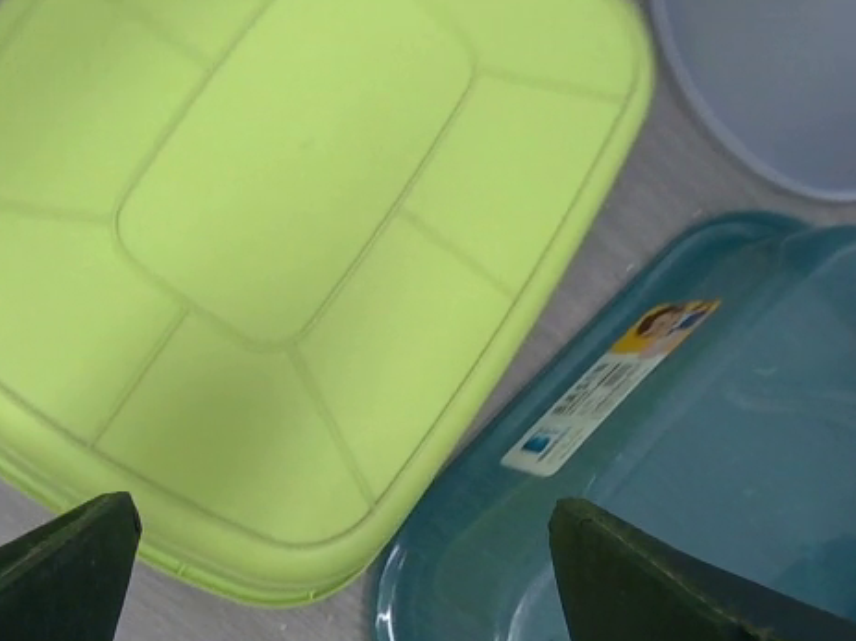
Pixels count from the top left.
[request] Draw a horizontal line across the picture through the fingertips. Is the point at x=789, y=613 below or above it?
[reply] The point at x=789, y=613 appears below the fingertips in the picture.
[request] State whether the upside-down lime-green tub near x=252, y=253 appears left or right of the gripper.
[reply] left
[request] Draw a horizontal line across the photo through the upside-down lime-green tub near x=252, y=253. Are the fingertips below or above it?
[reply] The fingertips appear below the upside-down lime-green tub near x=252, y=253 in the photo.
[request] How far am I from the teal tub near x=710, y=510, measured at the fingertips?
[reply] 23.1 centimeters.
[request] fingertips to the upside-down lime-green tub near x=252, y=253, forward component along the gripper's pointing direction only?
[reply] Around 14.7 centimeters to go.
